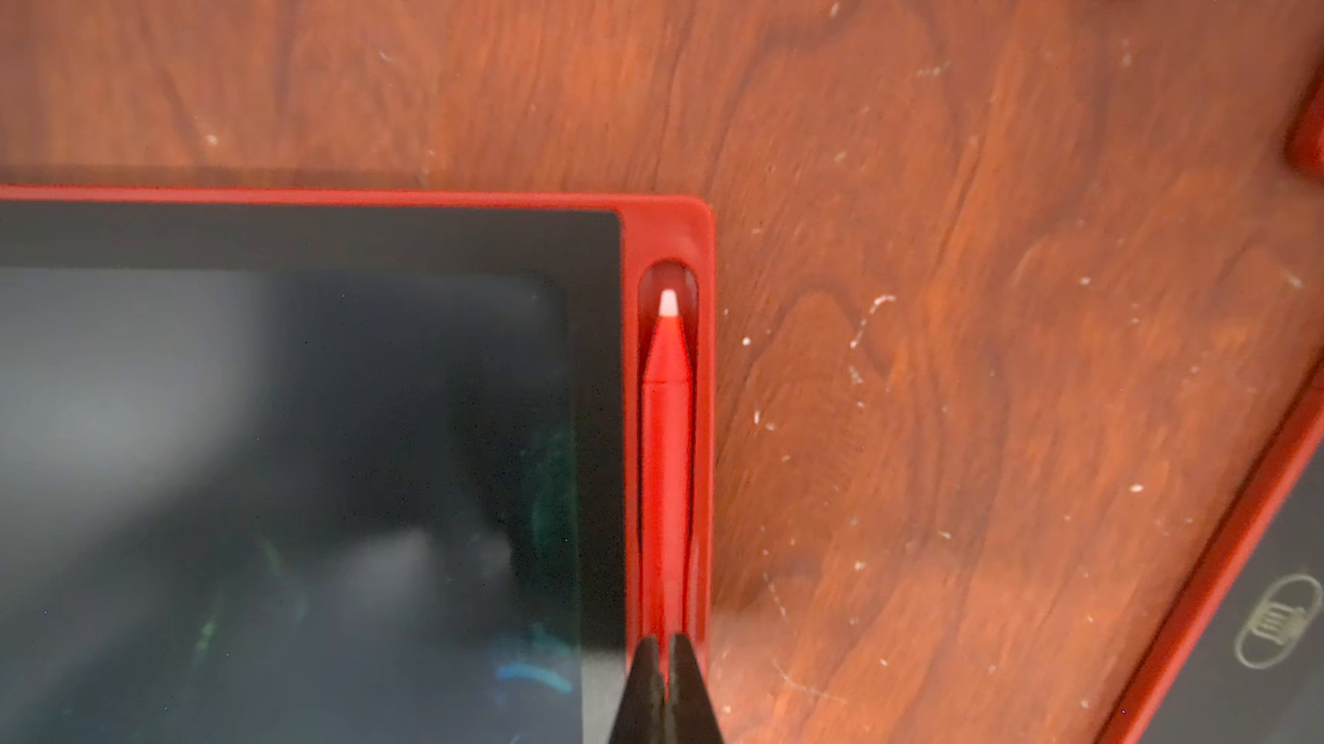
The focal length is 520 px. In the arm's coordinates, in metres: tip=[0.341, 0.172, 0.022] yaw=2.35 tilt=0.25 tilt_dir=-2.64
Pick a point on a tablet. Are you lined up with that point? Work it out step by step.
Tablet: pixel (292, 407)
Going straight down, the gripper lands at: (675, 640)
Offset right in the picture ~ -0.064 m
Offset up in the picture ~ 0.046 m
Picture right, in the arm's axes = (cos(yaw), sin(yaw)) = (cos(2.35), sin(2.35)) = (-0.703, 0.711)
Picture up, in the arm's axes = (-sin(yaw), cos(yaw)) = (-0.711, -0.703)
Move = offset right * picture right + offset up * picture up = -0.064 * (-0.703, 0.711) + 0.046 * (-0.711, -0.703) = (0.012, -0.078) m
Target = tip + move = (0.341, 0.172) + (0.012, -0.078) = (0.353, 0.094) m
Distance to move = sqrt(0.012**2 + (-0.078)**2) = 0.079 m
Lined up (within 0.02 m)? 0.079 >= 0.02, so no
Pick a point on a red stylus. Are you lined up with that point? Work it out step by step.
Red stylus: pixel (669, 372)
Going straight down, the gripper lands at: (675, 640)
Offset right in the picture ~ -0.002 m
Offset up in the picture ~ 0.052 m
Picture right, in the arm's axes = (cos(yaw), sin(yaw)) = (cos(2.35), sin(2.35)) = (-0.703, 0.711)
Picture up, in the arm's axes = (-sin(yaw), cos(yaw)) = (-0.711, -0.703)
Move = offset right * picture right + offset up * picture up = -0.002 * (-0.703, 0.711) + 0.052 * (-0.711, -0.703) = (-0.036, -0.038) m
Target = tip + move = (0.341, 0.172) + (-0.036, -0.038) = (0.305, 0.134) m
Distance to move = sqrt((-0.036)**2 + (-0.038)**2) = 0.052 m
Lined up (within 0.02 m)? 0.052 >= 0.02, so no
